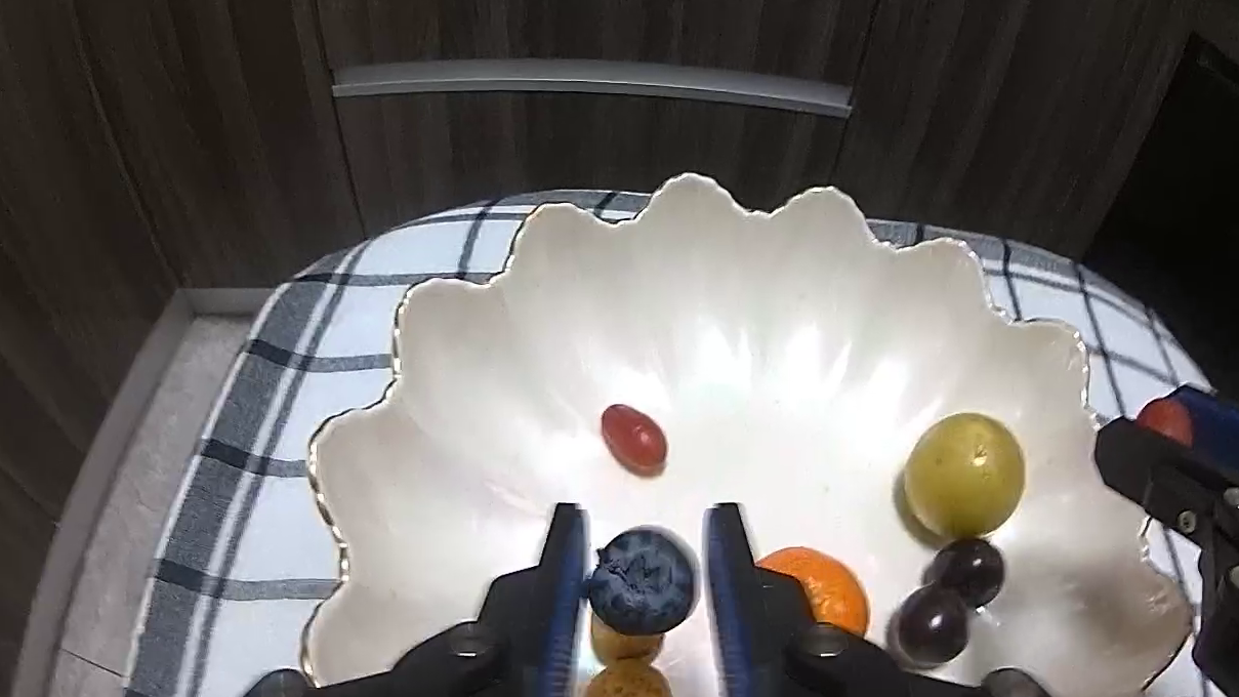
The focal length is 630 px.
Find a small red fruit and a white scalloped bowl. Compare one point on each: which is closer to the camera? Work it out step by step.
Small red fruit: at (633, 440), depth ≈ 22.9 cm
White scalloped bowl: at (756, 301), depth ≈ 26.7 cm
Depths: 22.9 < 26.7
Answer: small red fruit
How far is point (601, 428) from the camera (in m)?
0.244
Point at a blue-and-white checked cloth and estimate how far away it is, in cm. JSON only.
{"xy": [244, 486], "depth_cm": 21.2}
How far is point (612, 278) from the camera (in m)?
0.248
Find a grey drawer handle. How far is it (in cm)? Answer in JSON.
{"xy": [592, 86], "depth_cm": 61.7}
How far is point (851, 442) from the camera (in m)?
0.251
